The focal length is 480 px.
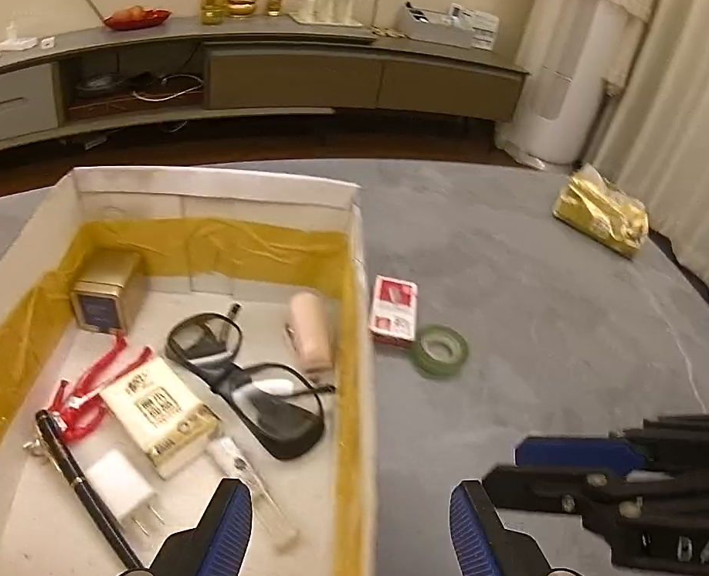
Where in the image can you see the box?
[362, 461]

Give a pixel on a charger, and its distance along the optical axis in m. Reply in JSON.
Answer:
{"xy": [119, 480], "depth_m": 0.242}

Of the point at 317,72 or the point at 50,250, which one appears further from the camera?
the point at 317,72

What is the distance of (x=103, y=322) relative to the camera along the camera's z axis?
0.34 m

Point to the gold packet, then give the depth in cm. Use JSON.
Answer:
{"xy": [602, 212], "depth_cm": 58.3}

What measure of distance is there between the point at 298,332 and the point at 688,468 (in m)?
0.26

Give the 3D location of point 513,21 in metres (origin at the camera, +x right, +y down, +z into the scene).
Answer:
(0.687, -1.212, 1.792)

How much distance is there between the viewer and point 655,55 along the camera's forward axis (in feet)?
4.85

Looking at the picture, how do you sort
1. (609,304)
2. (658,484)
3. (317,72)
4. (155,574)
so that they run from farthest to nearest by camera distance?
1. (317,72)
2. (609,304)
3. (658,484)
4. (155,574)

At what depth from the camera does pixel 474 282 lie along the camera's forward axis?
47.0 cm

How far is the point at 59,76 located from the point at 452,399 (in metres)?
1.51

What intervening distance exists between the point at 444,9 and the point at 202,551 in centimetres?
208.3

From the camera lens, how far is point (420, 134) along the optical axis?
188.5 cm

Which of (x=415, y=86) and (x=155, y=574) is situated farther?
(x=415, y=86)

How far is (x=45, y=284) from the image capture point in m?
0.29

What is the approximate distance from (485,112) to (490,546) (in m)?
1.85

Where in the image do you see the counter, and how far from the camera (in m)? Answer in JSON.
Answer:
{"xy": [582, 384], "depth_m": 0.391}

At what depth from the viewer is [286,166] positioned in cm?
59.6

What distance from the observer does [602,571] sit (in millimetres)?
257

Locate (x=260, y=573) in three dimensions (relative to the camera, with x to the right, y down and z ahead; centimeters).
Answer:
(-5.5, 16.2, 23.4)

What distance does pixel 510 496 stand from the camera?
0.16 m
